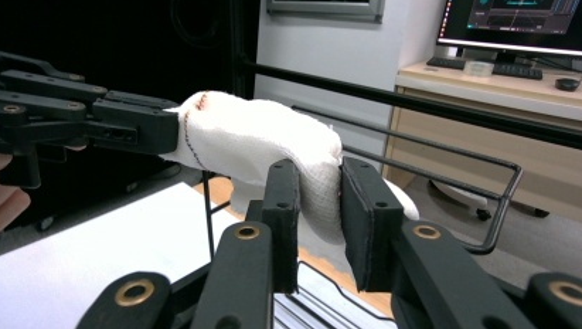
1. Tell me the distance from the viewpoint to the surface at <544, 104>. (in inches) Leave out the unit.
38.8
2. For this image, determine the depth of the surface at <486, 94>. (in inches) Leave out the unit.
42.6
3. in the picture how much farther away the surface at <122, 187> is than the surface at <555, 88>
(in inches) Leave out the unit.
23.0
4. So how far is the surface at <122, 187> from the surface at <509, 231>? (in inches) Leave out the unit.
78.8
